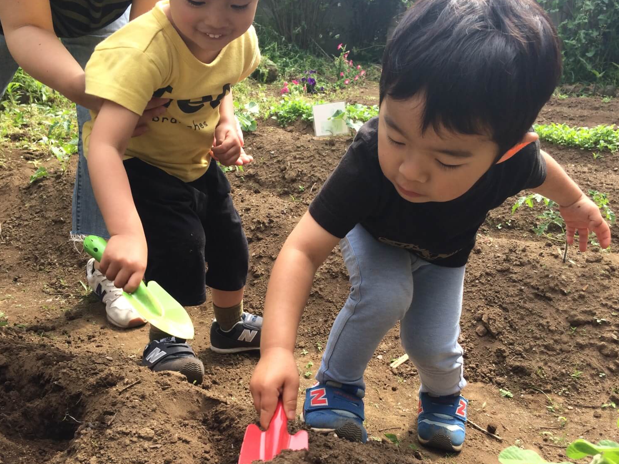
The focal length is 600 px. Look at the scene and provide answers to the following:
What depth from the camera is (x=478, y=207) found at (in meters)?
1.70

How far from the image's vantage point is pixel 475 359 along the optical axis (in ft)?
7.79

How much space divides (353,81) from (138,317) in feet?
18.8

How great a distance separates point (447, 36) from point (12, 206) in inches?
107

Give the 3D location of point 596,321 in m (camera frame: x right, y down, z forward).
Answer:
(1.14, 0.36, 2.36)

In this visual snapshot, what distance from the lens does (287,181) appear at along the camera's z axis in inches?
138

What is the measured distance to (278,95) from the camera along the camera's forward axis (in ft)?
20.6

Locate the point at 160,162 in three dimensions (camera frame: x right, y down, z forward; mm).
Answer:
(-495, -231, 1990)

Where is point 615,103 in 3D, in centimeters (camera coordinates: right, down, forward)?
(328, -138, 648)

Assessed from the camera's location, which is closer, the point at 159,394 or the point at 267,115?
the point at 159,394

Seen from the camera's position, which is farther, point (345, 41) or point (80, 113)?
point (345, 41)

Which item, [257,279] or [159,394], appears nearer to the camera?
[159,394]

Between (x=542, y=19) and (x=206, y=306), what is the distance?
196 cm

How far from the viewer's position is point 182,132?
197 centimetres

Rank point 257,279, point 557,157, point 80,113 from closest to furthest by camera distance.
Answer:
point 80,113, point 257,279, point 557,157

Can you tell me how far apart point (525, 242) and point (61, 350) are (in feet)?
7.07

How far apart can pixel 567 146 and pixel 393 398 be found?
8.82ft

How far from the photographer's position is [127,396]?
5.28 ft

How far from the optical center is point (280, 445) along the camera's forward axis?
1324 mm

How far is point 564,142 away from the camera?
408 cm

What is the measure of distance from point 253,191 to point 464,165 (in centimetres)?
227

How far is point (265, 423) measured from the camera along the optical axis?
4.20ft

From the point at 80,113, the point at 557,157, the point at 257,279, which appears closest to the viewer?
the point at 80,113
